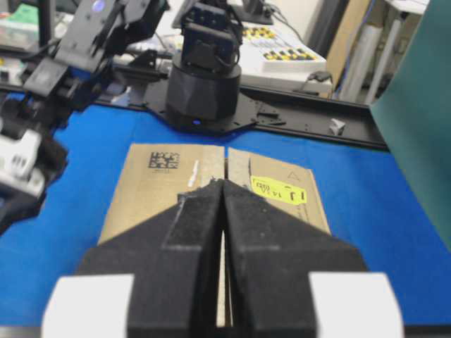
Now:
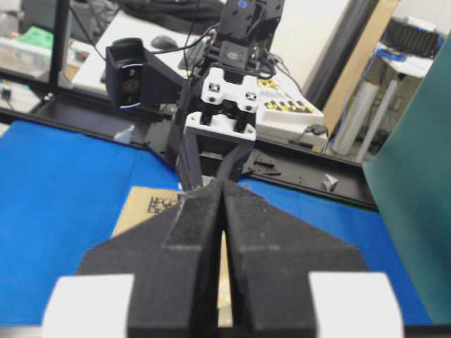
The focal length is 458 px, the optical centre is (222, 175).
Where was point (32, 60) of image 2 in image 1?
[25, 38]
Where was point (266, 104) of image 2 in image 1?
[265, 55]
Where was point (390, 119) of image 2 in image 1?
[395, 62]
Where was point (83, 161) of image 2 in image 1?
[82, 128]
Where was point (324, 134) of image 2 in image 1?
[328, 81]
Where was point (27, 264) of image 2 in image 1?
[34, 233]
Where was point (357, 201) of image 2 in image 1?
[367, 143]
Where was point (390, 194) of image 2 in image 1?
[400, 132]
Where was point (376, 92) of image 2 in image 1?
[380, 35]
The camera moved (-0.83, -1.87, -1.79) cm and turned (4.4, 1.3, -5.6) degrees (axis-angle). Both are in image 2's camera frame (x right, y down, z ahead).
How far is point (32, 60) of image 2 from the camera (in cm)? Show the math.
In image 1: (25, 38)
Lens distortion: small
With the camera's turn undone = (25, 38) rotated by (-4.4, -1.3, 5.6) degrees = (29, 56)
Disparity in y = 56 - 60 = -4 px, too small to triangulate
Depth ≈ 259.9 cm
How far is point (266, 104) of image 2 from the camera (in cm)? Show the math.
In image 1: (265, 55)
Lens distortion: small
With the camera's turn undone = (265, 55) rotated by (-4.4, -1.3, 5.6) degrees = (264, 96)
Disparity in y = 96 - 104 = -8 px, too small to triangulate
Depth ≈ 125.5 cm
